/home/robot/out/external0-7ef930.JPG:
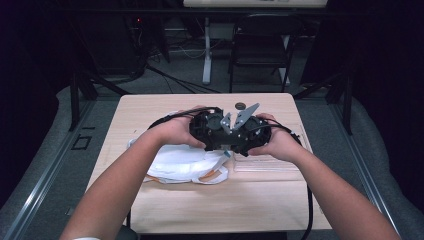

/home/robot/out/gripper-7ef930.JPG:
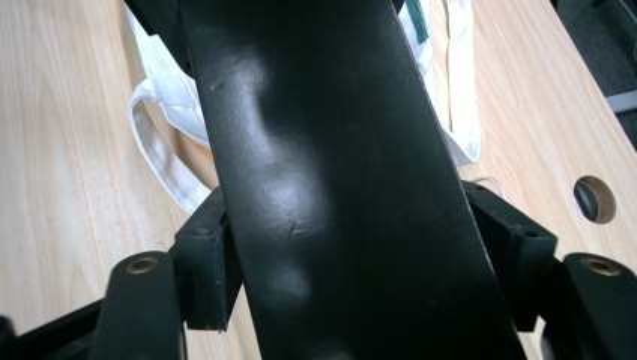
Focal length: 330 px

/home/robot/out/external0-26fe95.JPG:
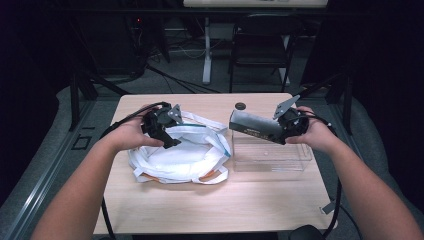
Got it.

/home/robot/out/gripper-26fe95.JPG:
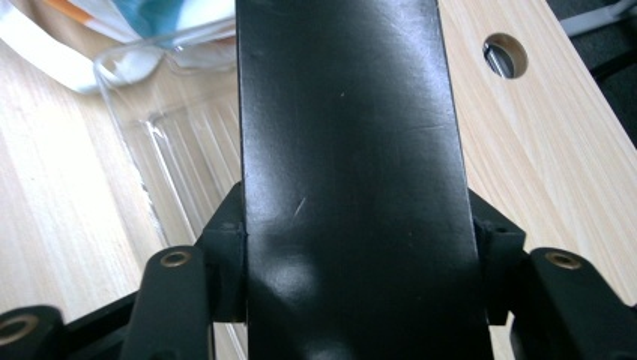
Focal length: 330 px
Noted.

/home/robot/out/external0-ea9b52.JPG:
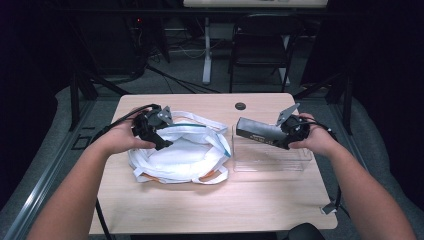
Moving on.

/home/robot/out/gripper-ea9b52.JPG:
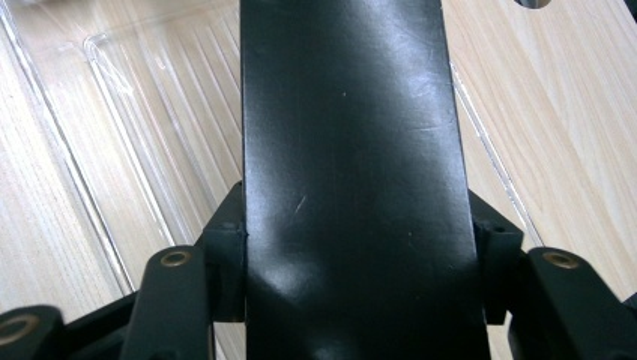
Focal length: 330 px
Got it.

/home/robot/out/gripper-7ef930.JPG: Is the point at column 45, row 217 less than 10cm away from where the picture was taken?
nope
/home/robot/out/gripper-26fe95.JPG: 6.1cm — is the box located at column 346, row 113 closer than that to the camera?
nope
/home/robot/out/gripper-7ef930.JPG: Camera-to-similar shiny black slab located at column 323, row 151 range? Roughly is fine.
7cm
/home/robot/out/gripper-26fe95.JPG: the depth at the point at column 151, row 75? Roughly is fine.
24cm
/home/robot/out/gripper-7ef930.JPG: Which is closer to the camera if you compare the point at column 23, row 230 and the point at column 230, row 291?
the point at column 230, row 291
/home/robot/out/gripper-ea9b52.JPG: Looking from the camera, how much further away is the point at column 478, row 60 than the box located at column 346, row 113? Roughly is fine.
16cm
